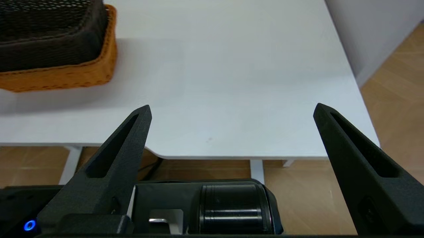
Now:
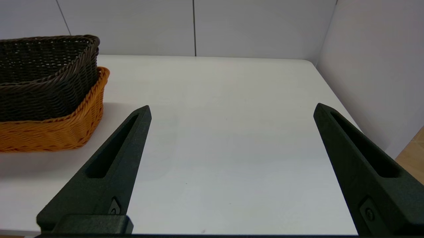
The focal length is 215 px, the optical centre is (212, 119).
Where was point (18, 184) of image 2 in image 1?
[74, 112]
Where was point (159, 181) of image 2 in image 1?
[175, 104]
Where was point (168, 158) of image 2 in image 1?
[179, 86]
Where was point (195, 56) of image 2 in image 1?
out of view
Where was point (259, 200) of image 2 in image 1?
[248, 113]
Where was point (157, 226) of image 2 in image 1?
[179, 133]
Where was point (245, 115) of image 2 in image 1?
[239, 45]
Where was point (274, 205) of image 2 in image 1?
[258, 115]
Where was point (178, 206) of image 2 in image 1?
[191, 120]
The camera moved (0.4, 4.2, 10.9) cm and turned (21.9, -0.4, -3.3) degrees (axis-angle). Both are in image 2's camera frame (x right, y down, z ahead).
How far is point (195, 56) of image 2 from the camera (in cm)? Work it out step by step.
In image 1: out of view, so can't triangulate
Depth by eye ≈ 75.4 cm
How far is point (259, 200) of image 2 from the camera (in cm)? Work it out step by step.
In image 1: (248, 113)
Lens distortion: small
Corrected for the turn = (248, 113) rotated by (-21.9, 0.4, 3.3) degrees = (250, 201)
Parallax in x = 250 - 259 = -9 px, too small to triangulate
Depth by eye ≈ 32.4 cm
